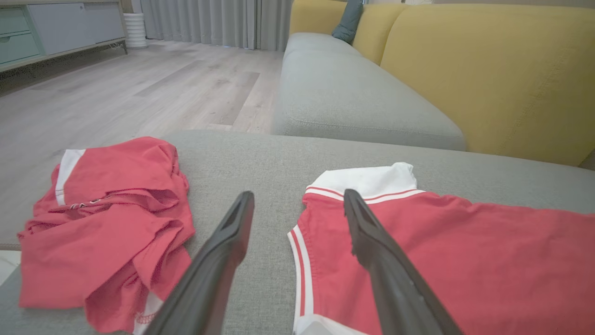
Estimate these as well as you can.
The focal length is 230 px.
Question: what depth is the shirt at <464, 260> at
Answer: Close to 22.8 centimeters.

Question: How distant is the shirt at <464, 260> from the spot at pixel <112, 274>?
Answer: I'd say 32.0 centimeters.

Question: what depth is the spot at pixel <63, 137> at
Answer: It's roughly 101.0 centimeters from the lens.

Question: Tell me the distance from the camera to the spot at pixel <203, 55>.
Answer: I'd estimate 265.9 centimeters.

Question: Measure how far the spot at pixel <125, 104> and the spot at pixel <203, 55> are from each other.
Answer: Estimated: 164.7 centimeters.

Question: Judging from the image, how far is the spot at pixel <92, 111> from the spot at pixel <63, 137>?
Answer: About 31.2 centimeters, straight-line.

